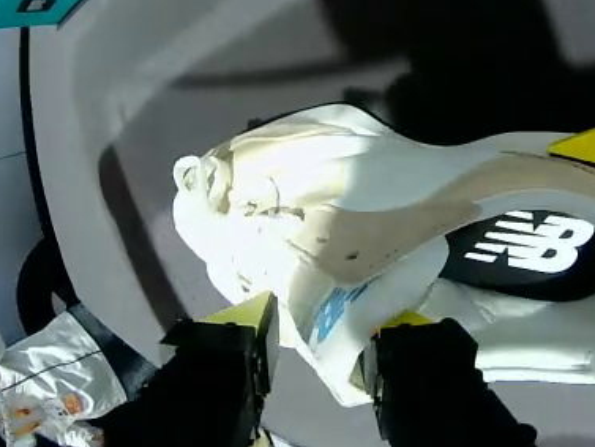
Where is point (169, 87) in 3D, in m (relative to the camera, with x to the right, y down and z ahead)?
(-0.117, -0.116, 0.265)

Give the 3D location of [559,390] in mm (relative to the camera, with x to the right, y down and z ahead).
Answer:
(192, 141, 174)

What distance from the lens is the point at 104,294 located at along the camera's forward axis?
1.856 ft

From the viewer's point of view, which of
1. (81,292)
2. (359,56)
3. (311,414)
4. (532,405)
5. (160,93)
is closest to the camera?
(359,56)

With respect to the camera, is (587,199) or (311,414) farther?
(311,414)

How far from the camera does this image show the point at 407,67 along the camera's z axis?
159 millimetres

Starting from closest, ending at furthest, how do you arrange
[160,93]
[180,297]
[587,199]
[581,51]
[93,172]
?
[587,199] < [581,51] < [160,93] < [180,297] < [93,172]

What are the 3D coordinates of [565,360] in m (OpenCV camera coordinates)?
(0.097, 0.058, 0.088)

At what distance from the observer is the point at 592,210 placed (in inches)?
2.93

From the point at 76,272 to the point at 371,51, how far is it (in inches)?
30.87

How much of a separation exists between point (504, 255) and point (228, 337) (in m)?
0.121

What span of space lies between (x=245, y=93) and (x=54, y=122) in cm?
49.5

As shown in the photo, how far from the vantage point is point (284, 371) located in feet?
1.059

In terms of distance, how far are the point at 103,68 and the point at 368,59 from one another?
331mm

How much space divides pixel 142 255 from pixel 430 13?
15.85 inches

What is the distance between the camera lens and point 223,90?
9.16 inches

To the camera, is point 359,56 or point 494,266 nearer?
point 494,266

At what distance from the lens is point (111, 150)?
36.3 centimetres

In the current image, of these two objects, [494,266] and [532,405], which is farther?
[532,405]

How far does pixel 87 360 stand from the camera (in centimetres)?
88.7

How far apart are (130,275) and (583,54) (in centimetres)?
54.5

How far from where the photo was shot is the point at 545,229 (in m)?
0.116

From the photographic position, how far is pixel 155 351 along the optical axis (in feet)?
1.692
